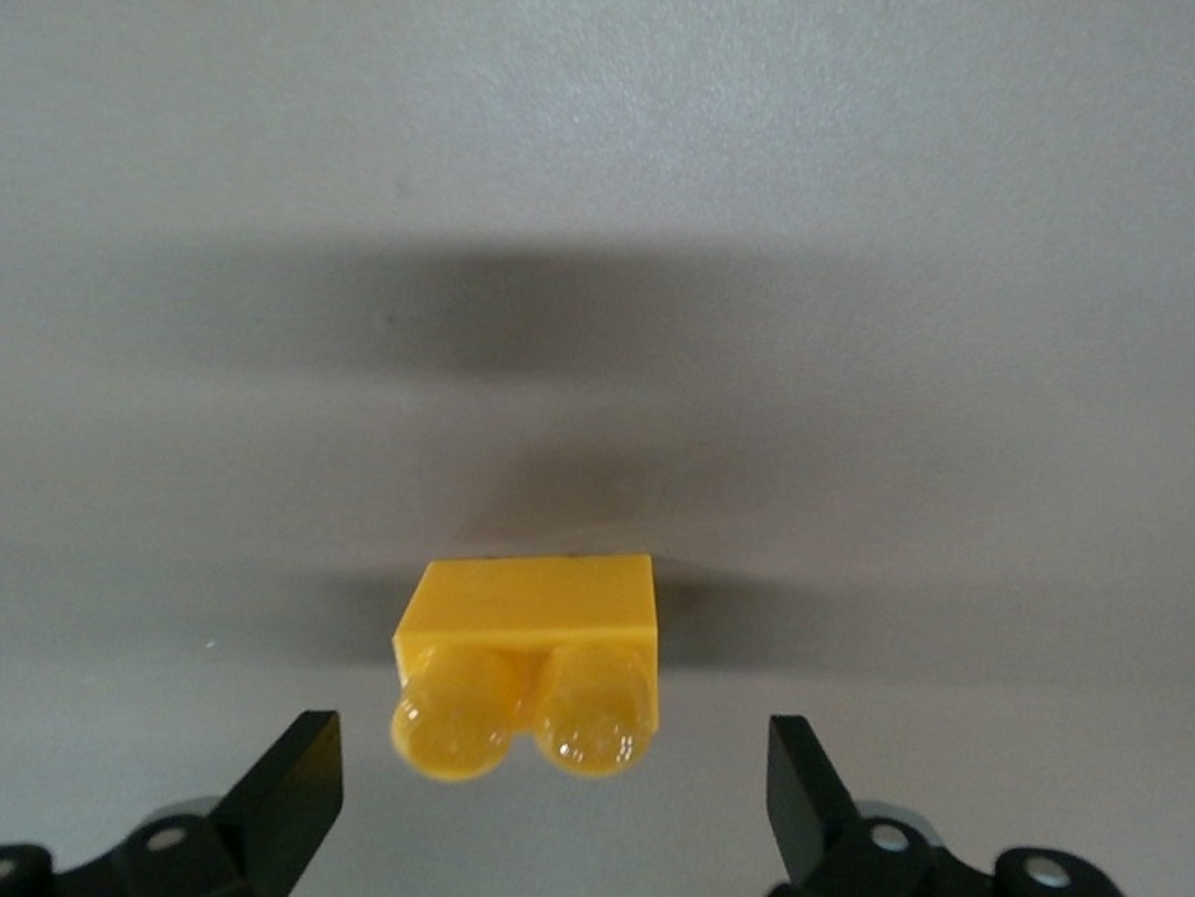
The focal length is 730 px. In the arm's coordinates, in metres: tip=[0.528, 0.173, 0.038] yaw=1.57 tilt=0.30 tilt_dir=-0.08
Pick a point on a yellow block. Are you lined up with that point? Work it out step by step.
Yellow block: pixel (536, 645)
Going straight down, the gripper lands at: (557, 730)
Error right in the picture ≈ -0.005 m
Error up in the picture ≈ 0.015 m
Picture right, in the arm's axes = (cos(yaw), sin(yaw)) = (cos(1.57), sin(1.57)) = (0.001, 1.000)
Picture up, in the arm's axes = (-sin(yaw), cos(yaw)) = (-1.000, 0.001)
Move = error right · picture right + error up · picture up = -0.005 · (0.001, 1.000) + 0.015 · (-1.000, 0.001) = (-0.015, -0.005) m
Goal = tip + move = (0.528, 0.173) + (-0.015, -0.005) = (0.513, 0.168) m
Distance to move = √((-0.015)² + (-0.005)²) = 0.016 m
Lined up (within 0.02 m)? 0.016 < 0.02, so yes
